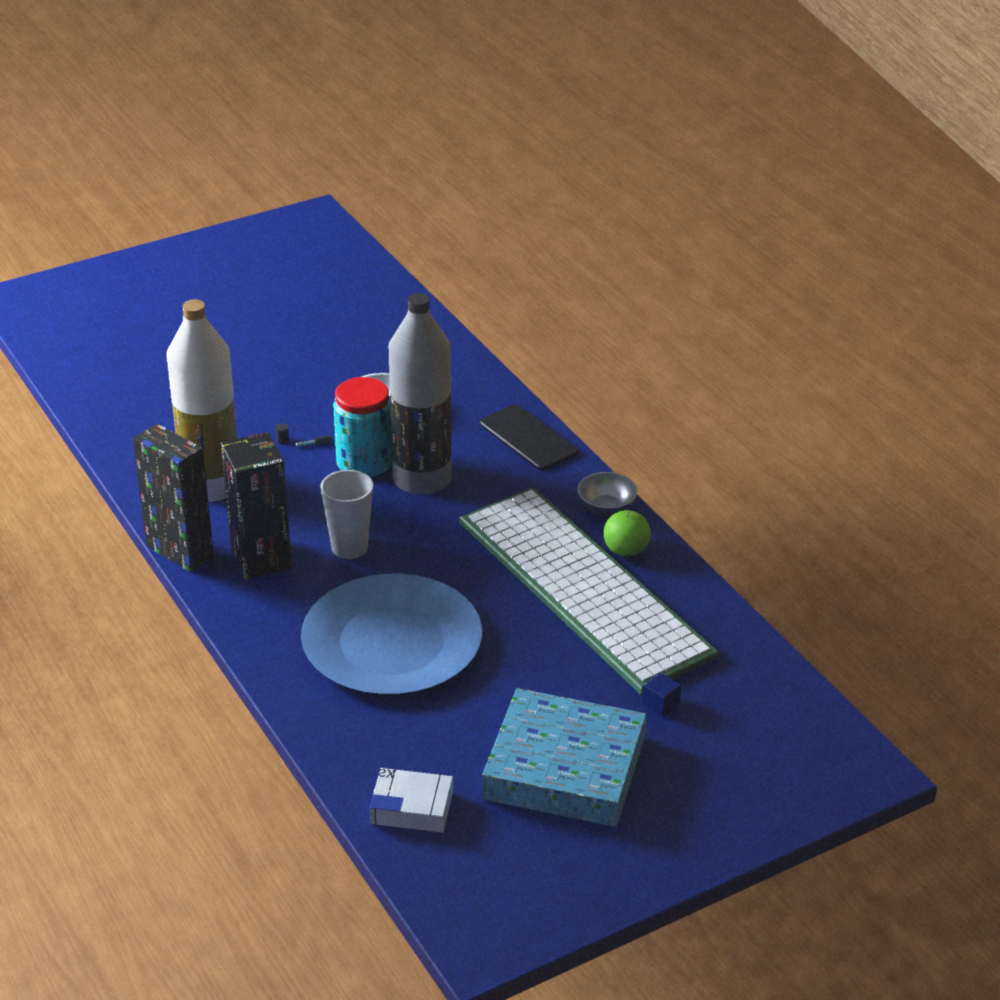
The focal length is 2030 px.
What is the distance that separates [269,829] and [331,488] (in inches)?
36.81

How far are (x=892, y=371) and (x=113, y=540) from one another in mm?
1823

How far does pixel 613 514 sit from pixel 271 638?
0.54 meters

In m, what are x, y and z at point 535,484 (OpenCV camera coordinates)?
(0.053, -0.023, 3.009)

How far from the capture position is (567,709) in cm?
256.7

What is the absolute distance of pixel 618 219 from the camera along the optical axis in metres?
5.24

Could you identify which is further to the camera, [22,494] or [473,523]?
[22,494]

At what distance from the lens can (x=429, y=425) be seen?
9.560 ft

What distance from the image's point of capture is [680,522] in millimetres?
4245

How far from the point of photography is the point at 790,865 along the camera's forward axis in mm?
2450

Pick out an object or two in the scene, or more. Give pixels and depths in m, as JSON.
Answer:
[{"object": "keyboard", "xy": [588, 589], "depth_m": 2.793}, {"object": "bottle", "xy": [420, 401], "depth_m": 2.886}]

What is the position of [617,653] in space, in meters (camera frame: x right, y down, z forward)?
(0.156, 0.204, 2.690)

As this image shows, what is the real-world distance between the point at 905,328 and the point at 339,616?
246.5 centimetres

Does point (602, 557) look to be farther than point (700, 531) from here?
No

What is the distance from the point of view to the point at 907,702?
12.530 feet

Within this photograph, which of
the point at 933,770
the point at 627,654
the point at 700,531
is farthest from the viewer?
the point at 700,531

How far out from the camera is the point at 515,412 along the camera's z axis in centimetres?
314.0

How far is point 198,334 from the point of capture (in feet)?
9.25
